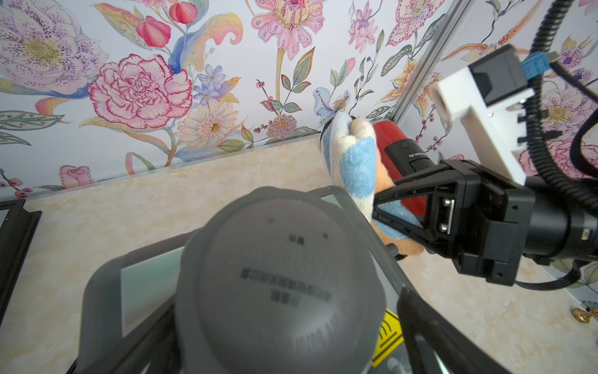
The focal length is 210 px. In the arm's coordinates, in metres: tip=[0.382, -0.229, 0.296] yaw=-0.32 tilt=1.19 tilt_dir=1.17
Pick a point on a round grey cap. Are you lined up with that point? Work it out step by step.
Round grey cap: at (277, 284)
Where the gripper would land if lowered straight down: (296, 301)
Offset right in the image: about -0.013 m
Offset up in the image: about -0.005 m (measured parallel to the ground, though from here the point appears above the landing spot)
Image right, in the arm's axes = (cos(yaw), sin(yaw)) = (cos(-0.32), sin(-0.32)) = (0.949, -0.315)
Image up, in the arm's axes = (-sin(yaw), cos(yaw)) = (0.315, 0.949)
Move = offset right * image right + offset up * image up = -0.013 * (0.949, -0.315) + (-0.005) * (0.315, 0.949) = (-0.014, -0.001) m
Target = tip + move = (0.382, -0.229) + (-0.014, -0.001) = (0.368, -0.230) m
Distance to move = sqrt((-0.014)^2 + (-0.001)^2) = 0.014 m
Lined up (within 0.02 m)? 0.014 < 0.02, so yes
